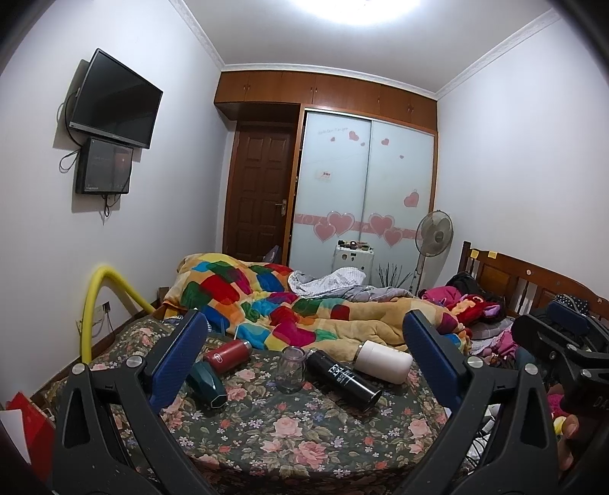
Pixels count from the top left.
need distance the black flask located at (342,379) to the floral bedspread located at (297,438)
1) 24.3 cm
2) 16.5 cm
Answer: 2)
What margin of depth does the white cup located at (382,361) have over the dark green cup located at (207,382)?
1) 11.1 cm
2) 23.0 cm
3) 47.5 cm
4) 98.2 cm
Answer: 1)
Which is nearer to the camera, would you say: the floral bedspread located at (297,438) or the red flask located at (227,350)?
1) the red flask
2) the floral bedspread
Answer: 2)
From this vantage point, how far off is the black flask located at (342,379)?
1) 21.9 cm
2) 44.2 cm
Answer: 2)
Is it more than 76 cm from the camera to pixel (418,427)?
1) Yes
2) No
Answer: 2)
